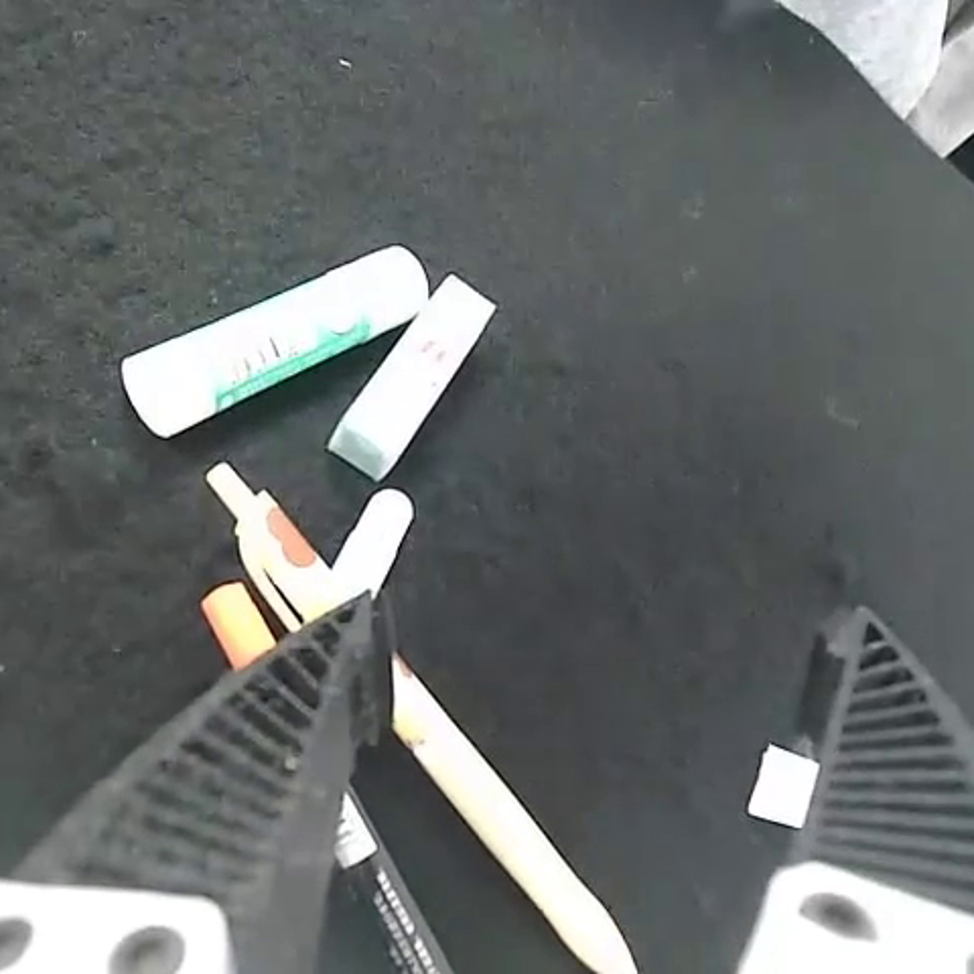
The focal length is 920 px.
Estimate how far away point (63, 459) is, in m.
0.212
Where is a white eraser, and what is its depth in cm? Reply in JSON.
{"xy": [410, 376], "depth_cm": 23.3}
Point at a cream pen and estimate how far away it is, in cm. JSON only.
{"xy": [479, 782], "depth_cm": 19.9}
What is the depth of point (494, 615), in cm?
23.0
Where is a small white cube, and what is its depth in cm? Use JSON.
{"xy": [786, 786], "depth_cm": 23.7}
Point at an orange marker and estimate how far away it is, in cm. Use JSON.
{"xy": [236, 619], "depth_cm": 19.7}
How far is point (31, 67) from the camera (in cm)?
25.9
